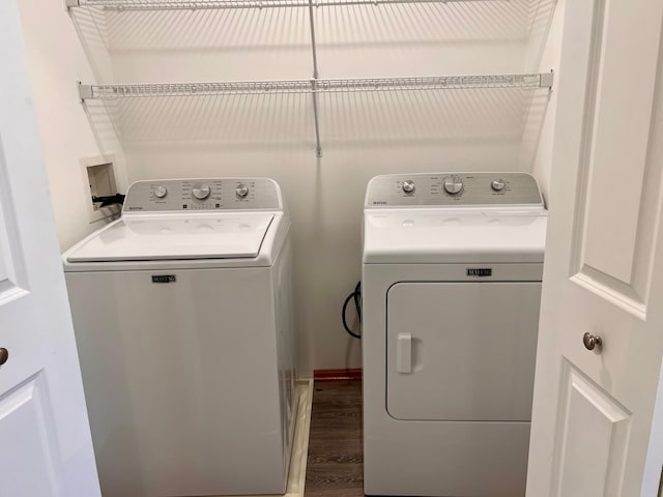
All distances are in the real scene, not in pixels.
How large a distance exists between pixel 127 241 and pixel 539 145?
5.57 ft

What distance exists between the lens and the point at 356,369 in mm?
2598

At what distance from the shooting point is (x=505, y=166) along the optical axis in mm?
2307

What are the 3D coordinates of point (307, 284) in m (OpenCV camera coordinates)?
(-0.13, 0.19, 2.48)

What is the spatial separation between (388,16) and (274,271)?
1331 mm

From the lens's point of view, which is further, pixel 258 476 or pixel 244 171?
pixel 244 171

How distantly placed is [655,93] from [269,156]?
181 cm

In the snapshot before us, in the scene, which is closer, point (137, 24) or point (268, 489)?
point (268, 489)

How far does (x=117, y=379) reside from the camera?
1627mm

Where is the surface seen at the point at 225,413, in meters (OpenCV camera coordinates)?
(-0.37, 0.58, 1.67)

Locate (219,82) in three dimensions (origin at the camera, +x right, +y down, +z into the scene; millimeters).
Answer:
(-525, -777, 2234)

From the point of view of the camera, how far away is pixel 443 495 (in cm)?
178

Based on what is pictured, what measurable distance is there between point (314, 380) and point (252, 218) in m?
1.08

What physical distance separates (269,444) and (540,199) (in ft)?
4.81

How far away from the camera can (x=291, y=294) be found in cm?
225

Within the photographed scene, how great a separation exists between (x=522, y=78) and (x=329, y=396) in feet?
5.74

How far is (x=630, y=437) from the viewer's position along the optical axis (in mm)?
782

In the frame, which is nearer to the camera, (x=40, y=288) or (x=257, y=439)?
(x=40, y=288)

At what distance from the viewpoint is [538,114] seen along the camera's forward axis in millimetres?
2082

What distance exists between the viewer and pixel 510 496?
69.0 inches

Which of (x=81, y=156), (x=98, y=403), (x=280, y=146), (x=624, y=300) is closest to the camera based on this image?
(x=624, y=300)

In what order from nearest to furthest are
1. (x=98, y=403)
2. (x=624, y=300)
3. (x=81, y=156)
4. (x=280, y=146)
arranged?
(x=624, y=300)
(x=98, y=403)
(x=81, y=156)
(x=280, y=146)

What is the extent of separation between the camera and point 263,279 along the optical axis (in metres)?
1.55
